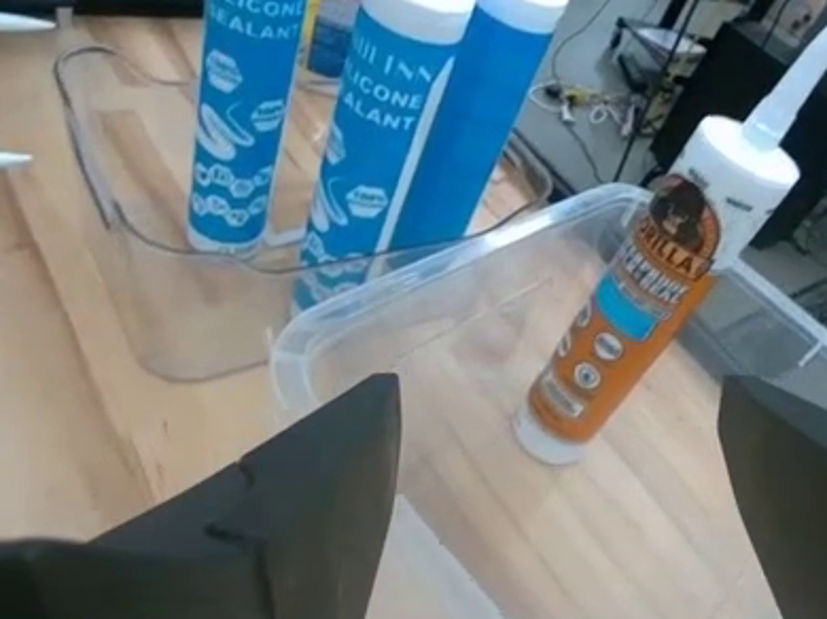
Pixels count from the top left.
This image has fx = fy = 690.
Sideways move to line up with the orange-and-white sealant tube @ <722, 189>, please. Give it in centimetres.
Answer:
About 8.1 cm right, I think.
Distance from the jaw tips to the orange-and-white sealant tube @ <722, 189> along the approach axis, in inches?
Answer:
It's 7.4 in.
